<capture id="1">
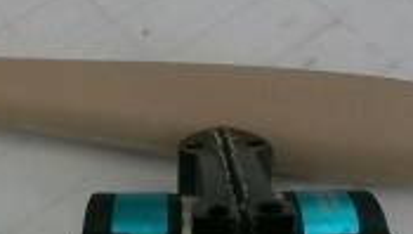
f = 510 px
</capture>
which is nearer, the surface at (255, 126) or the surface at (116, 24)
the surface at (255, 126)
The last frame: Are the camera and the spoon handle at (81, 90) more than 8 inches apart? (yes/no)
no
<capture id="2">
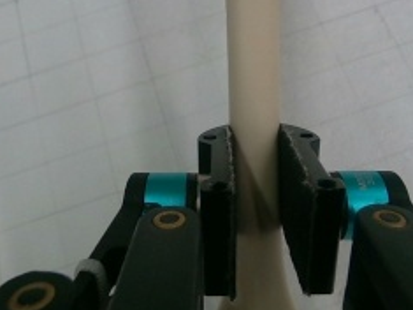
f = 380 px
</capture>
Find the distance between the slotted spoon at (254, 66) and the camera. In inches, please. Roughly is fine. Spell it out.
four inches
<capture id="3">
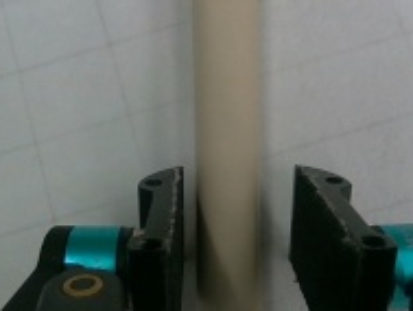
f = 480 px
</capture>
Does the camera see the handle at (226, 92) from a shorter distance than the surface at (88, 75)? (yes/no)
yes
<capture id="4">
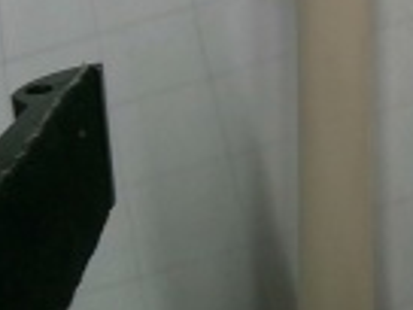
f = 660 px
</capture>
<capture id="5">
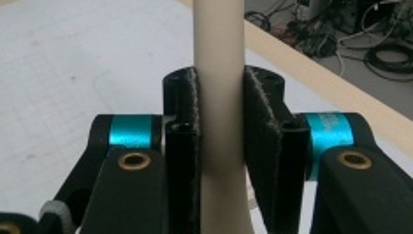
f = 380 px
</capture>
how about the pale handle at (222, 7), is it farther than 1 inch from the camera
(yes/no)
yes
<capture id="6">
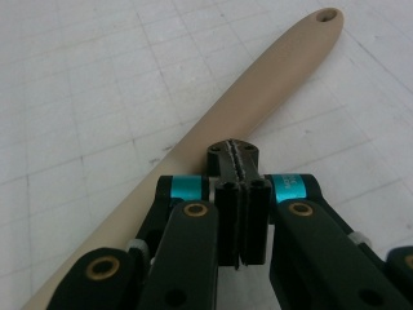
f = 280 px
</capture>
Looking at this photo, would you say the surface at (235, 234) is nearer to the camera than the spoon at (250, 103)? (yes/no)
yes
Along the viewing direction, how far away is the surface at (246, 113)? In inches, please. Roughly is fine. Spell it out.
four inches
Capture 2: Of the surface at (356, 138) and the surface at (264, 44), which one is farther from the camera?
the surface at (356, 138)
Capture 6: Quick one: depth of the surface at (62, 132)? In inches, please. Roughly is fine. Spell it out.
five inches
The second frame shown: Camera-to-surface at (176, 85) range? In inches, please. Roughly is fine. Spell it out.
six inches
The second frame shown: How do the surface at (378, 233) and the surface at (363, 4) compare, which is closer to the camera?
the surface at (378, 233)
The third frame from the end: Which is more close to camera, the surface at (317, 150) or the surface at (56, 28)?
the surface at (317, 150)
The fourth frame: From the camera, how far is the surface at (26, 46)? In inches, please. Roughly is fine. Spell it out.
six inches
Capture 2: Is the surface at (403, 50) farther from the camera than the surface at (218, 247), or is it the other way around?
the surface at (403, 50)
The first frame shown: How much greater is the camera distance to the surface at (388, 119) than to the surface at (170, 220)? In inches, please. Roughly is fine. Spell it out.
one inch
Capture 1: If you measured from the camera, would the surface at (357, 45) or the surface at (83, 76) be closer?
the surface at (83, 76)
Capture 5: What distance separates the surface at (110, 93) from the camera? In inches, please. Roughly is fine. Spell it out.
twenty inches
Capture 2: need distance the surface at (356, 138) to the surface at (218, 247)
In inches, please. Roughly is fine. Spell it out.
three inches
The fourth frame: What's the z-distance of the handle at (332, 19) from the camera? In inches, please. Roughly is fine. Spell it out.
six inches
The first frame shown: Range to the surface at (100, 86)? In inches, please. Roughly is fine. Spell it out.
four inches
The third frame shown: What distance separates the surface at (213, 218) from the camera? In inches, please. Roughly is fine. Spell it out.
four inches
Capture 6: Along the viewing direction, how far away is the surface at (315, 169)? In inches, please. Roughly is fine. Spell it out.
four inches
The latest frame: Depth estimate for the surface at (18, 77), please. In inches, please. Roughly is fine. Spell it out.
six inches
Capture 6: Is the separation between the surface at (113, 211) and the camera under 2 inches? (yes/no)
no
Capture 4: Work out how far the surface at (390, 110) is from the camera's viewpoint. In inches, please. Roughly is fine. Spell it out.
six inches
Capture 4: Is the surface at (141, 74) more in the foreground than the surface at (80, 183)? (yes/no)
no
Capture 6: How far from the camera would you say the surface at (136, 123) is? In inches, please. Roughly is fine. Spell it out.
five inches
